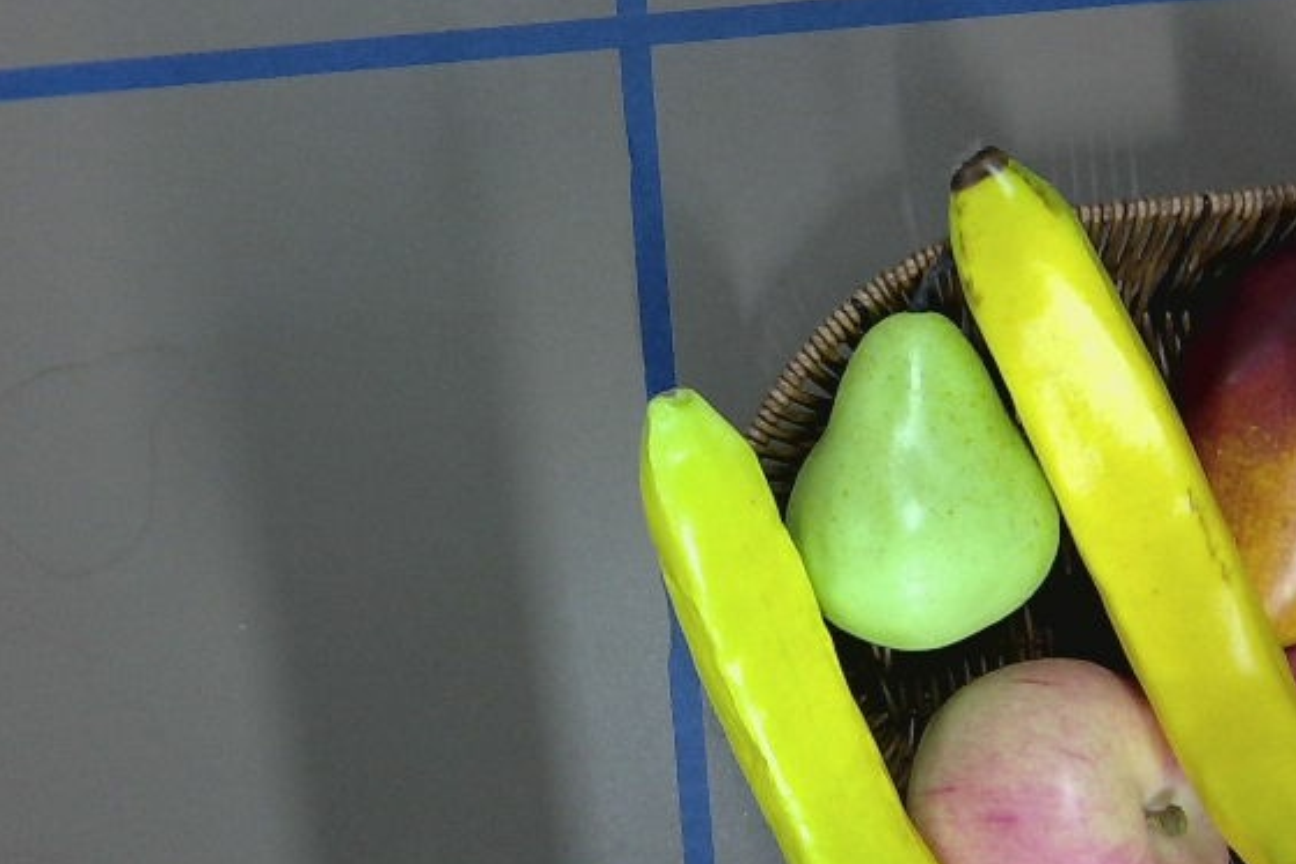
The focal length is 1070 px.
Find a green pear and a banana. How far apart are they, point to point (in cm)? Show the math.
Green pear: pixel (926, 520), depth ≈ 27.8 cm
Banana: pixel (1090, 397), depth ≈ 27.6 cm
Offset in the image plane ≈ 5.3 cm
Depth offset = 27.8 − 27.6 = 0.2 cm
Distance = √(offset in the image plane² + depth offset²) = √(5.3² + 0.2²) = 5.3 cm
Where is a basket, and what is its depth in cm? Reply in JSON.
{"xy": [1167, 251], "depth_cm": 31.9}
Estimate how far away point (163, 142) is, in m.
0.349
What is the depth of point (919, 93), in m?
0.346
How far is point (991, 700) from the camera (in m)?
0.298
